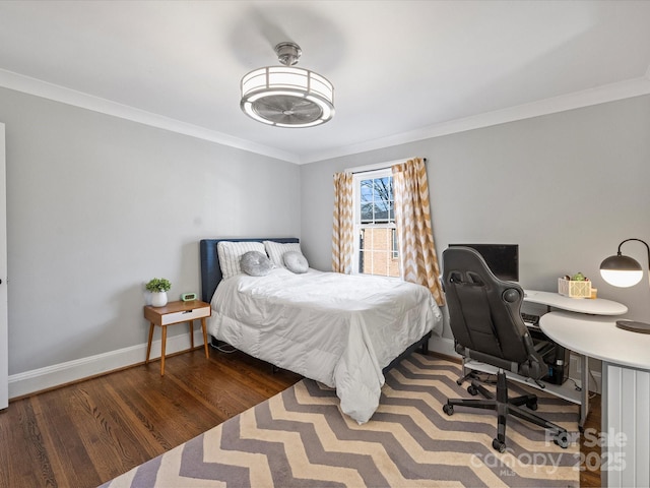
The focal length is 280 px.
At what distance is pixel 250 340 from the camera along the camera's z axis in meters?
2.69

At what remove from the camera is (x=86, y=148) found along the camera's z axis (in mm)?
2531

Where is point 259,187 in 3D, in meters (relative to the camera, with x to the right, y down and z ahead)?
(-0.90, -0.77, 3.91)

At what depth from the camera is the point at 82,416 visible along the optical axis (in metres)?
2.00

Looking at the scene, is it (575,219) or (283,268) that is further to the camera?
(283,268)

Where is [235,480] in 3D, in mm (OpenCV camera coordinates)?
(-464, 1219, 1472)

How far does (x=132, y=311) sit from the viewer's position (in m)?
2.80

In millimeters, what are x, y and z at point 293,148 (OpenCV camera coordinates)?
(-454, -1348, 4047)

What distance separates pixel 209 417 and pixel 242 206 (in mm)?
2431

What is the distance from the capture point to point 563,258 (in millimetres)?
2512

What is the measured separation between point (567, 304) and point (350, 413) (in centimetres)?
171

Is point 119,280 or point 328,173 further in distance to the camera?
point 328,173

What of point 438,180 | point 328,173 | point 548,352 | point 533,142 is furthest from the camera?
point 328,173

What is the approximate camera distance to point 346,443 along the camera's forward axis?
1.72m

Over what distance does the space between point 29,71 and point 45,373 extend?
7.74 ft

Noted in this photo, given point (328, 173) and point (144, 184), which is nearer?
point (144, 184)

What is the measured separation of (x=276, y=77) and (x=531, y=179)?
2.45 metres

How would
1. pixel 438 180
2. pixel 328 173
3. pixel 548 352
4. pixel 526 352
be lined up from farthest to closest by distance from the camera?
1. pixel 328 173
2. pixel 438 180
3. pixel 548 352
4. pixel 526 352

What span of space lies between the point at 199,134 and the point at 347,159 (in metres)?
1.88

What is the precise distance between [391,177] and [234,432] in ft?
10.1

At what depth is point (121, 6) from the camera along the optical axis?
59.2 inches

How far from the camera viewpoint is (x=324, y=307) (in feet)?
7.23

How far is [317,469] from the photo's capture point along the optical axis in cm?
154
